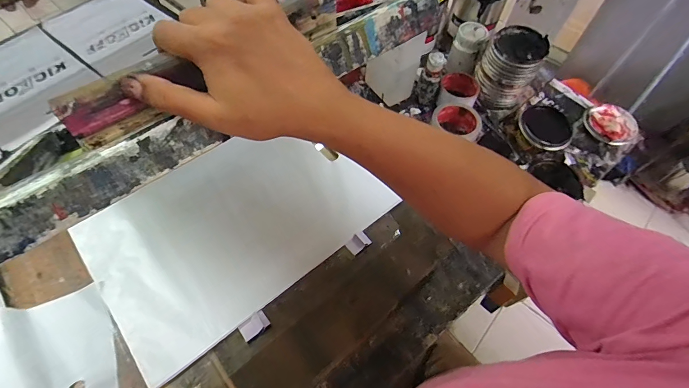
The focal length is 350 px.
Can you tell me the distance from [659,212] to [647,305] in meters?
1.90

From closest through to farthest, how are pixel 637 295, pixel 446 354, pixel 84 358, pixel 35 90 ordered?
pixel 637 295 → pixel 84 358 → pixel 446 354 → pixel 35 90

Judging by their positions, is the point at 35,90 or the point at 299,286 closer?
the point at 299,286

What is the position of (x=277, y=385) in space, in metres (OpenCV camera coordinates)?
(-0.095, 0.273, 0.506)

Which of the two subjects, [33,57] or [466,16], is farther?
[33,57]

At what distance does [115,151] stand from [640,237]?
1.269 feet

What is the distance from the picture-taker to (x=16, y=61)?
1341 mm

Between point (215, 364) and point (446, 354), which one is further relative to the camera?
point (446, 354)

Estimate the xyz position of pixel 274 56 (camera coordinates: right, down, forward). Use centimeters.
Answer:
(-5.1, -10.0, 25.8)

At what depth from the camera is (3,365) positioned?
1.578 feet

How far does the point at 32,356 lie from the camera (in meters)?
0.49

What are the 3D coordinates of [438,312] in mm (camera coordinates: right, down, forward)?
(149, 188, 562)

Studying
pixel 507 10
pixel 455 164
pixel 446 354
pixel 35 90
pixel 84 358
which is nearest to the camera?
pixel 455 164

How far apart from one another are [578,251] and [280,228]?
18.28 inches

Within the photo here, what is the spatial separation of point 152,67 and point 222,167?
0.43m

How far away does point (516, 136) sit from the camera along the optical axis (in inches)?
27.82

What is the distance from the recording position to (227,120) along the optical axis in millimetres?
260

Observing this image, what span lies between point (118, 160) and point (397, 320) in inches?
17.59

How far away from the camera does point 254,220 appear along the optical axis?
0.64m

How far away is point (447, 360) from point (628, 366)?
16.44 inches

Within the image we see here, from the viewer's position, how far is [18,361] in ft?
1.60

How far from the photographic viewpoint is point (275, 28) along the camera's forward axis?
0.880 ft

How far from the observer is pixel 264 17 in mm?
262
